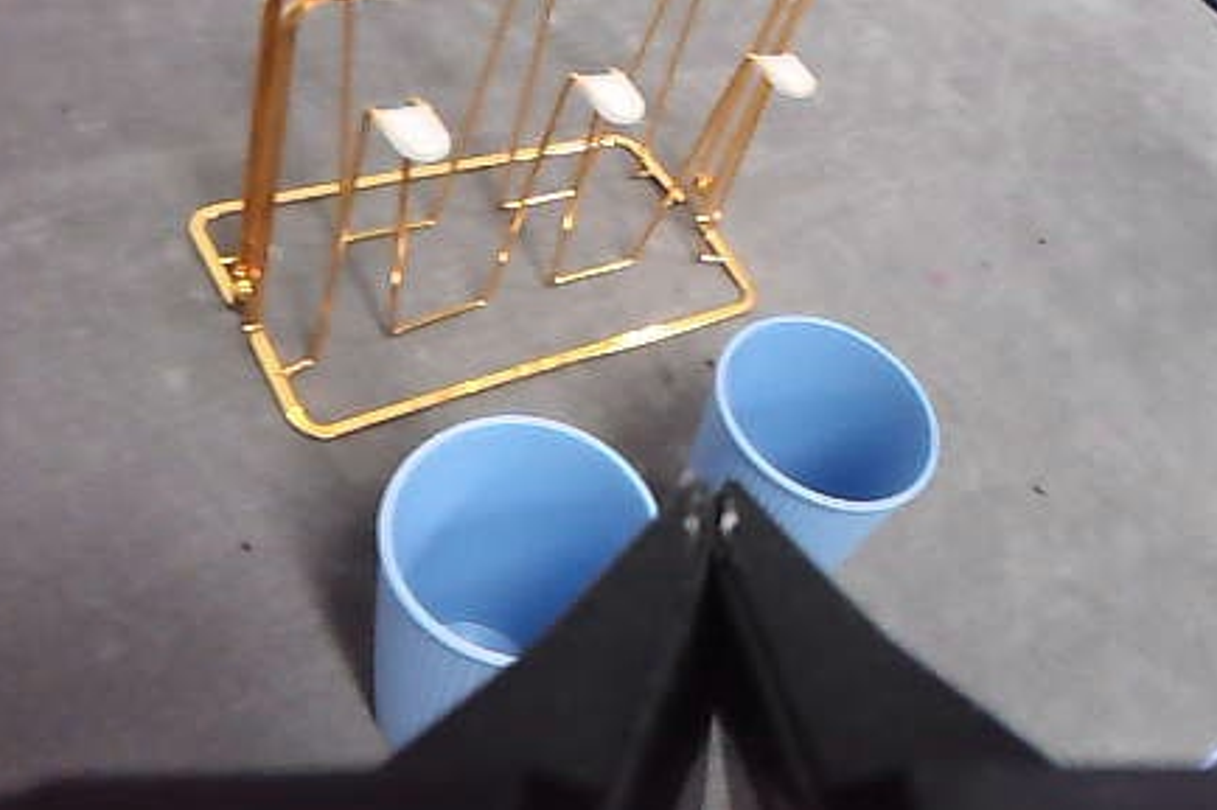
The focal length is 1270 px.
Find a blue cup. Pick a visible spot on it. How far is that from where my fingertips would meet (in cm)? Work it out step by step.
Where the fingertips would meet: at (709, 525), depth: about 13.3 cm
Blue cup: at (506, 511), depth: about 41.4 cm
Forward = object depth - fingertip depth = 41.4 - 13.3 = 28.1 cm
Right of the fingertips: about -6.6 cm
Down from the fingertips: about 5.2 cm
Distance = sqrt(forward^2 + right^2 + down^2) = sqrt(28.1^2 + (-6.6)^2 + 5.2^2) = 29.3 cm
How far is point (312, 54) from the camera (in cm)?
64.3
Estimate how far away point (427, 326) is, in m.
0.550
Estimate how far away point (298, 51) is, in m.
0.641
